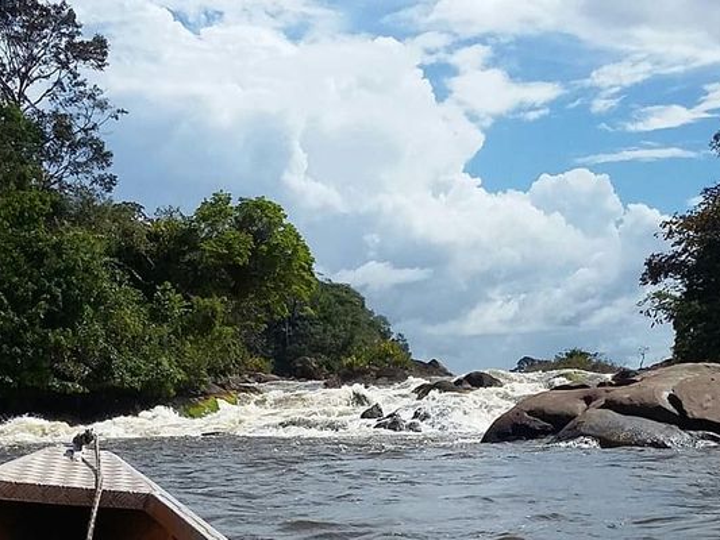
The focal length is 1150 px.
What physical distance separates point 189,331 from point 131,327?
3.20 m

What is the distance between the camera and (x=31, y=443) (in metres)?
22.5

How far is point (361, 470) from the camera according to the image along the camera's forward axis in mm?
15484

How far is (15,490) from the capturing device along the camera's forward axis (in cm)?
595

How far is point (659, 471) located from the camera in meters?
14.2

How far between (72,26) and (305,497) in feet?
101

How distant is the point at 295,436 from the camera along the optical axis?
22996 millimetres

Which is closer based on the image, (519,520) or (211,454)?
(519,520)

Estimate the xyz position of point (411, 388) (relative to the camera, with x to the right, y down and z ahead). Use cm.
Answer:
(147, 339, 3285)

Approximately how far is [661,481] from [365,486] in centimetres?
345

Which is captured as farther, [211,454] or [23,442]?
[23,442]

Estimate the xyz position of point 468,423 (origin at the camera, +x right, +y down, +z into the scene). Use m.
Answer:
(2.23, 3.17, 23.71)

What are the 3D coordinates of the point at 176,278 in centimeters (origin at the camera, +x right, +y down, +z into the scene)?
(-537, 26, 3348)

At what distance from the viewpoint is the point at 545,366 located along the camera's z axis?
41.8 m

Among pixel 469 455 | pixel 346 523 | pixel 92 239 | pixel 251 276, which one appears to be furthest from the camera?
pixel 251 276

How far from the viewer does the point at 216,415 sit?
2874 centimetres

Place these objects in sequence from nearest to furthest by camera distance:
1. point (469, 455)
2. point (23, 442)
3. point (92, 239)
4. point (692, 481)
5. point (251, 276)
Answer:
1. point (692, 481)
2. point (469, 455)
3. point (23, 442)
4. point (92, 239)
5. point (251, 276)

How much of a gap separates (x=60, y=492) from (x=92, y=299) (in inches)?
833

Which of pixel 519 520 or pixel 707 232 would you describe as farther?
pixel 707 232

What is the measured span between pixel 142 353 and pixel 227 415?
2.73 meters

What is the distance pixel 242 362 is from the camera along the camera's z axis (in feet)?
122

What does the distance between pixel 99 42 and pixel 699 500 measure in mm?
32732

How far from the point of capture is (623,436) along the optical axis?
57.0 ft
